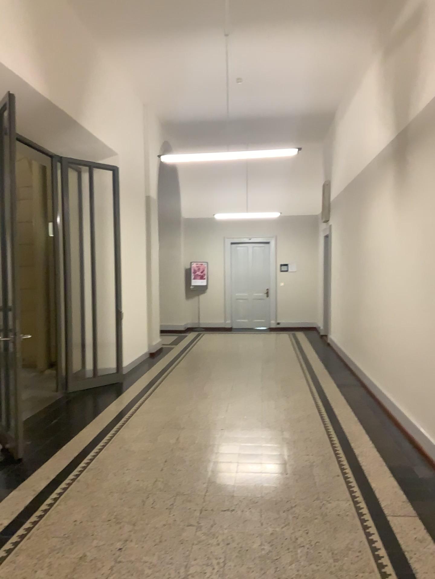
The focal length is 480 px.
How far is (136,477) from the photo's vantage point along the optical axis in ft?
12.1

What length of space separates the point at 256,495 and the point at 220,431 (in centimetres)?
129

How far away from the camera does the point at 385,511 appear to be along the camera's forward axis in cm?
318

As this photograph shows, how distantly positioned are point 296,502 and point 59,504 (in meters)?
1.62

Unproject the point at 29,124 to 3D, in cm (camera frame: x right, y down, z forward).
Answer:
(-177, -150, 457)

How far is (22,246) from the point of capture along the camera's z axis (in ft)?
13.7

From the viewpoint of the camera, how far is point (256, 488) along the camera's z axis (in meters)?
3.49

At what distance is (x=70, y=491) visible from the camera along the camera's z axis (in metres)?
3.49

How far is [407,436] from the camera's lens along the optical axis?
14.7 ft

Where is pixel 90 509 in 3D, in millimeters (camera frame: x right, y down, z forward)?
(-842, 1512, 3236)

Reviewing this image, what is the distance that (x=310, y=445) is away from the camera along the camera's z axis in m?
4.30

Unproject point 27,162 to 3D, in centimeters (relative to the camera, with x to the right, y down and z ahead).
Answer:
(-173, -110, 443)

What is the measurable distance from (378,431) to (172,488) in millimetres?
2161

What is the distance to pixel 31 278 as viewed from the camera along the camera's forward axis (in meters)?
4.39

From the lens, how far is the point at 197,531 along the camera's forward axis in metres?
2.95
